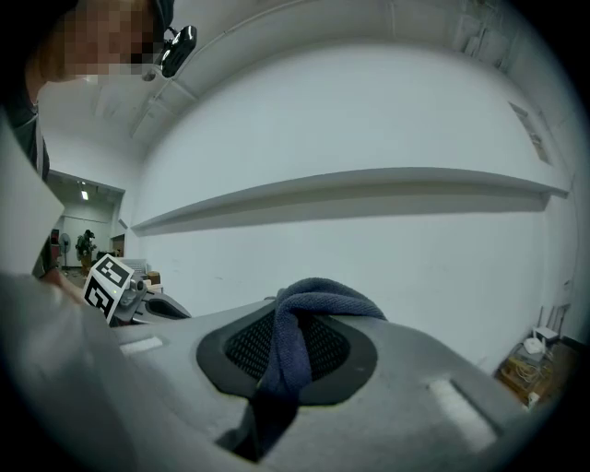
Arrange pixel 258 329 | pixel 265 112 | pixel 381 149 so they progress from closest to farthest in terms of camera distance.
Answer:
pixel 258 329
pixel 381 149
pixel 265 112

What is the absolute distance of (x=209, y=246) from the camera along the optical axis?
2.978 feet

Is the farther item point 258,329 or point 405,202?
point 405,202

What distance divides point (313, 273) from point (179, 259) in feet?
3.912

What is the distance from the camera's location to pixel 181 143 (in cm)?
103.0

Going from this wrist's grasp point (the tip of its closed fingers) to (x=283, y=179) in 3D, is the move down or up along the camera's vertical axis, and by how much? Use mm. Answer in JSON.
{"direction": "up", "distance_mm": 284}

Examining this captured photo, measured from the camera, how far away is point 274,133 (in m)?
0.634

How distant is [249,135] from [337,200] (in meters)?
0.619

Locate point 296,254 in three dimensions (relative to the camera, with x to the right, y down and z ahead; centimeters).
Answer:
(1.6, 11.2, 69.6)

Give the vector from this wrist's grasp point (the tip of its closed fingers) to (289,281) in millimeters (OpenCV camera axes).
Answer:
(-14, 199, 589)

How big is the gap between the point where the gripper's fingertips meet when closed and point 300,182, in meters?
0.571

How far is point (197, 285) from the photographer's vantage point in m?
0.931

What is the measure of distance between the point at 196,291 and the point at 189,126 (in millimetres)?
1602

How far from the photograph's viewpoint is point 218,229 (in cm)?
89.2

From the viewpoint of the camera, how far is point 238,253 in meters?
0.817

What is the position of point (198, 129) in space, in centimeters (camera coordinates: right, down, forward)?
(-84.8, -92.8, 93.9)

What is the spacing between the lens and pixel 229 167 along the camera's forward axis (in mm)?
710

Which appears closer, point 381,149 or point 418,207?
point 381,149

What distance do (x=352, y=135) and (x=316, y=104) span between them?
300 millimetres

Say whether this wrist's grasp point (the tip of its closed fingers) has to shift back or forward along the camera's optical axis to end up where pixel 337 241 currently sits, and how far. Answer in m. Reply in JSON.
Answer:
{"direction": "forward", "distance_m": 0.530}

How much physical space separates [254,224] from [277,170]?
0.343m

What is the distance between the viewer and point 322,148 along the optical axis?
53.8 centimetres

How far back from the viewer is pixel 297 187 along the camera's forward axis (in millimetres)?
651

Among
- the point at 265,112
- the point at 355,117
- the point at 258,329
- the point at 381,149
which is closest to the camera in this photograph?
the point at 258,329

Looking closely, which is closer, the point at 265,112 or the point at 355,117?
the point at 355,117

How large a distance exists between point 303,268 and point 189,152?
1284 mm

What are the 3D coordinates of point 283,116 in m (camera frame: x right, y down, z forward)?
(-0.052, -0.634, 0.631)
